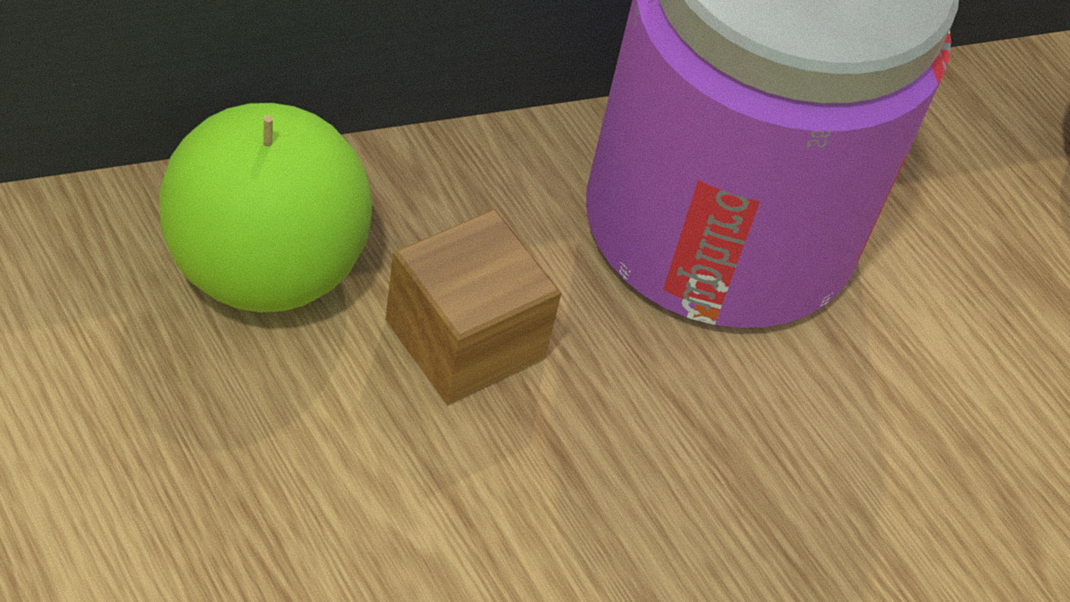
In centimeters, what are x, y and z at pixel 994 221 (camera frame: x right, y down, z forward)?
(15.1, -2.6, 58.6)

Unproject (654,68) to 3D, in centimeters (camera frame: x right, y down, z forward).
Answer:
(3.2, -6.3, 48.2)

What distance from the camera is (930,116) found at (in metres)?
0.611

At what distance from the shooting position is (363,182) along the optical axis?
506 mm

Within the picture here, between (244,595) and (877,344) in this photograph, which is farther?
(877,344)

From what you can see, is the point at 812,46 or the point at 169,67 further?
the point at 169,67

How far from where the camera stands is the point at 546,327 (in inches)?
20.19

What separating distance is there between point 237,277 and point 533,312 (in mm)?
83

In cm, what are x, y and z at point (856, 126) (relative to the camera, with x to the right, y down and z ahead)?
(8.5, -4.6, 47.0)

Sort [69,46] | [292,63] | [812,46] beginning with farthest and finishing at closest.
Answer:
[292,63] > [69,46] > [812,46]

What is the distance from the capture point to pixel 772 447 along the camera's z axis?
1.709 feet

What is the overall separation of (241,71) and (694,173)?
0.465 ft

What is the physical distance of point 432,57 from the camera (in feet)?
1.818

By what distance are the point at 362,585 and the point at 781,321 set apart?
15.3 cm

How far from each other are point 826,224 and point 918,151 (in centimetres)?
11.2

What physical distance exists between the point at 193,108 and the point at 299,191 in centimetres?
7.2

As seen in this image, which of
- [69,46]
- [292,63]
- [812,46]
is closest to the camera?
[812,46]

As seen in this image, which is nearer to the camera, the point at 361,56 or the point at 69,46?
the point at 69,46

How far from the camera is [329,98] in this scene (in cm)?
55.5

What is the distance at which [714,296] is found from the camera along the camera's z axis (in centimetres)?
52.7

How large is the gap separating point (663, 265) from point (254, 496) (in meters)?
0.137

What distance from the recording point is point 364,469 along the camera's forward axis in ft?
1.634

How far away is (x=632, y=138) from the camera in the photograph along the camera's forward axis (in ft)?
1.662
